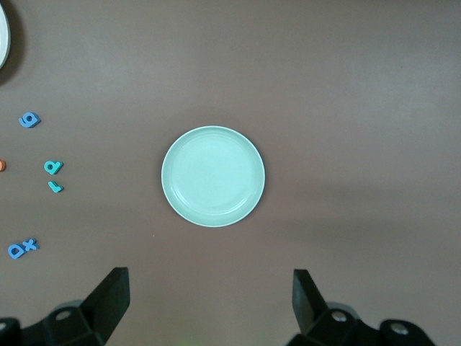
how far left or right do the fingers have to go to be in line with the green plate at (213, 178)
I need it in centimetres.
left by 2.3 cm
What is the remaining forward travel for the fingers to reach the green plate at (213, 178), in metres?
0.396 m
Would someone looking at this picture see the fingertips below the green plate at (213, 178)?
yes
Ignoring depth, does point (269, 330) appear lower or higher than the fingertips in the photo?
lower
